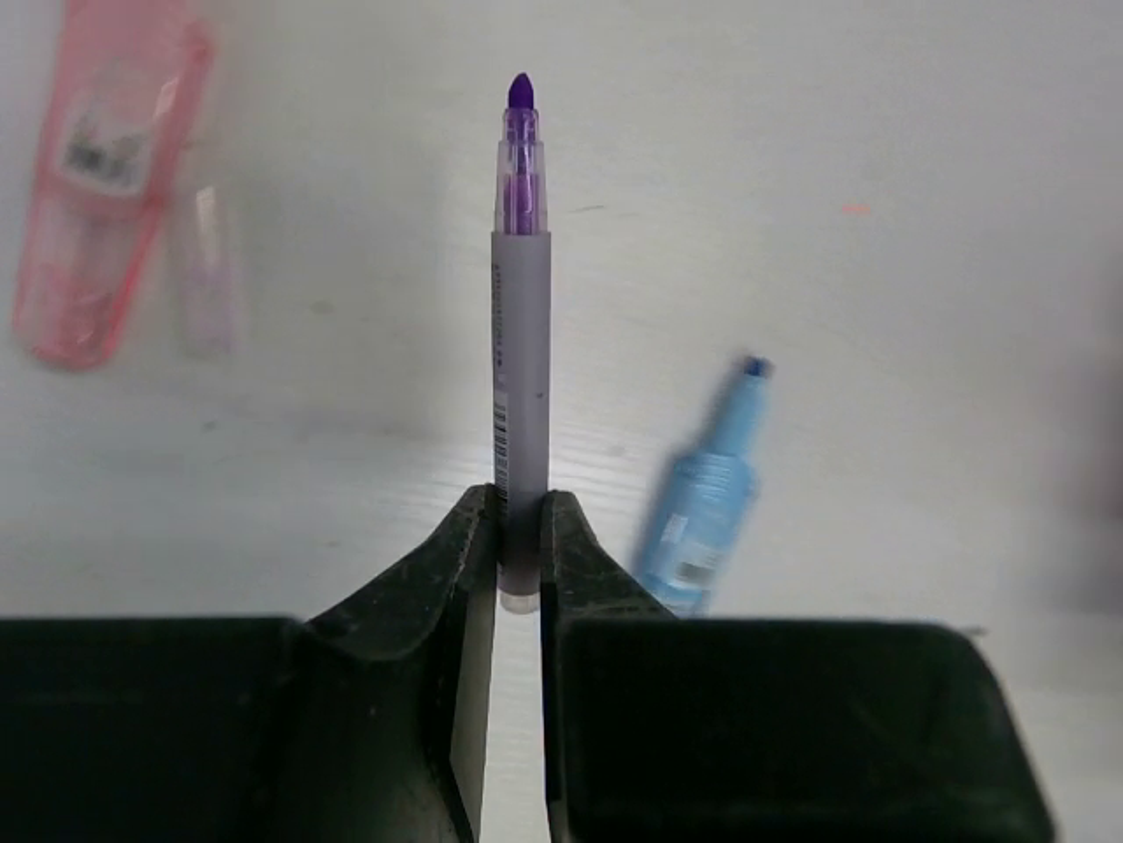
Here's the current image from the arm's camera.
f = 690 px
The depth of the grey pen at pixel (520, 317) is 126mm.
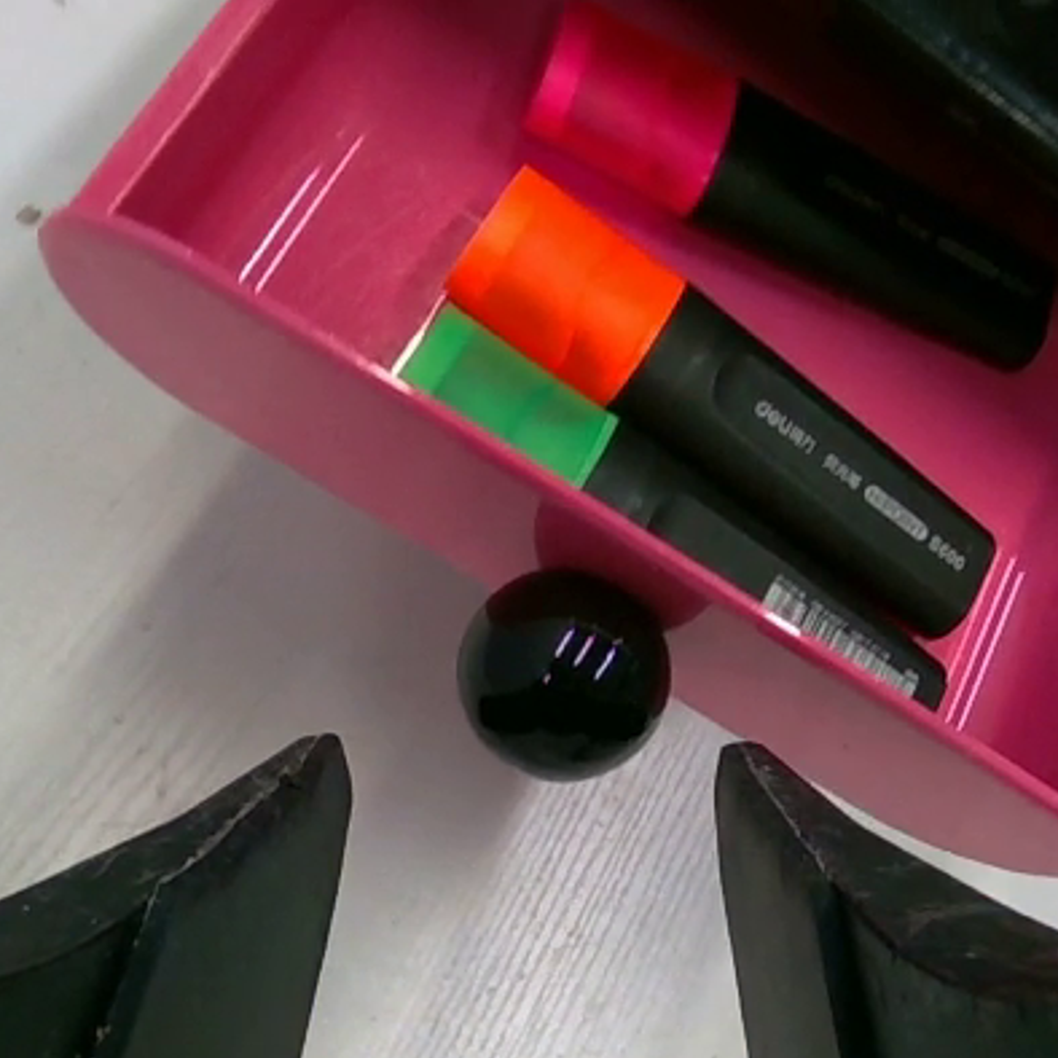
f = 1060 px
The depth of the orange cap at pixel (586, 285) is 165mm.
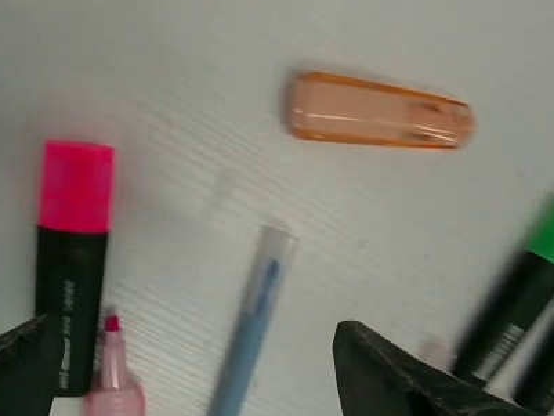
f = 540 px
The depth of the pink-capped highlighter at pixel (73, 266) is 208mm.
